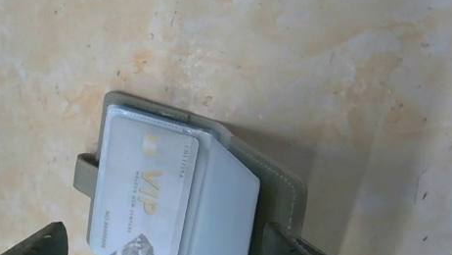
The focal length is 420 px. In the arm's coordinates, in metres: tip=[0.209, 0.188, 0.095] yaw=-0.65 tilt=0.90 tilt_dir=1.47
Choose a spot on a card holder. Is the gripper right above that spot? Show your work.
Card holder: at (272, 189)
Where the gripper would land: (223, 205)
Offset right in the image ≈ 0.027 m
Offset up in the image ≈ 0.012 m
Image right, in the arm's axes = (cos(yaw), sin(yaw)) = (cos(-0.65), sin(-0.65)) = (0.796, -0.605)
Image up, in the arm's axes = (-sin(yaw), cos(yaw)) = (0.605, 0.796)
Move = offset right × image right + offset up × image up = 0.027 × (0.796, -0.605) + 0.012 × (0.605, 0.796) = (0.029, -0.007) m
Target = tip + move = (0.209, 0.188) + (0.029, -0.007) = (0.238, 0.181) m
Length of the move = √(0.029² + (-0.007)²) = 0.030 m
Lined up (within 0.02 m)? 0.030 ≥ 0.02, so no
